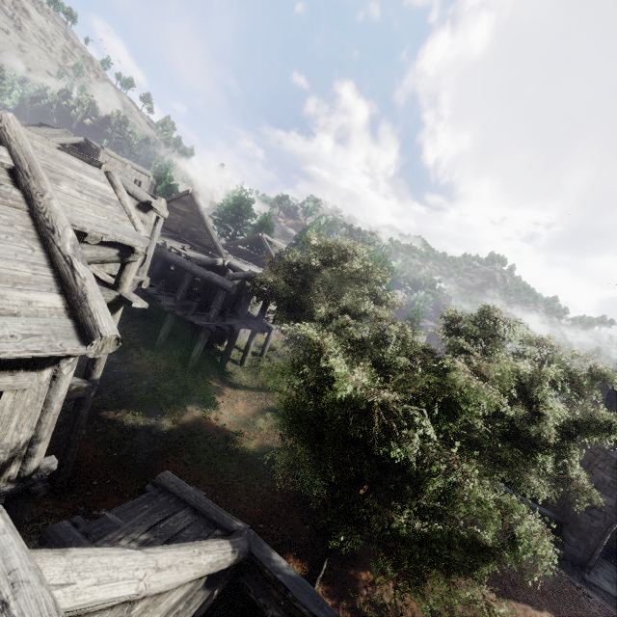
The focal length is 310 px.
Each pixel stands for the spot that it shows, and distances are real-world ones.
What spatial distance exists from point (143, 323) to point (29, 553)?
19.0m

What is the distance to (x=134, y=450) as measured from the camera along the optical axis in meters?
11.2

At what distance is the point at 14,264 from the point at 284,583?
707 centimetres

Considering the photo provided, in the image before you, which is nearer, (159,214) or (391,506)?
(391,506)

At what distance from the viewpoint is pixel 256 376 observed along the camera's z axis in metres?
19.4

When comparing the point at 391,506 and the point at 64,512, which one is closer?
the point at 391,506

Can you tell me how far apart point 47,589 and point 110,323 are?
13.3 feet

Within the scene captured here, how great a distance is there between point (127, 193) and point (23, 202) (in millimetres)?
4455

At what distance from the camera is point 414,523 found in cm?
656

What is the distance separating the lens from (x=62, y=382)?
5395mm

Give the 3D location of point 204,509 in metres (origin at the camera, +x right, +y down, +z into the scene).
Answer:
(-2.21, 4.28, 6.57)

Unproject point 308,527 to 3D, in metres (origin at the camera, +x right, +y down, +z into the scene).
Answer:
(0.02, 7.27, 10.23)

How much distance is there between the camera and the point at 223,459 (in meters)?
11.9

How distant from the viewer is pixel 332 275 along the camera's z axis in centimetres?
1507

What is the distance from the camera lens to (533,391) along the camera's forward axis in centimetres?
852

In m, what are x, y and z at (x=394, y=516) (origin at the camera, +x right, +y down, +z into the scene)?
(1.81, 4.37, 6.49)

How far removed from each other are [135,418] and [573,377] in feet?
52.8

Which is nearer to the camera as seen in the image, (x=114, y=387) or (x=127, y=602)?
(x=127, y=602)

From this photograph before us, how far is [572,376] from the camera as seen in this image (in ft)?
34.6

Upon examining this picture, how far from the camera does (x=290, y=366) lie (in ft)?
25.1

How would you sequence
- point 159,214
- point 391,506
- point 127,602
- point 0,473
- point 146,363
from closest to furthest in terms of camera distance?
point 127,602 → point 0,473 → point 391,506 → point 159,214 → point 146,363

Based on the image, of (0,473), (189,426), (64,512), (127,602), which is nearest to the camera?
(127,602)

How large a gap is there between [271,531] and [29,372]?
28.0 feet
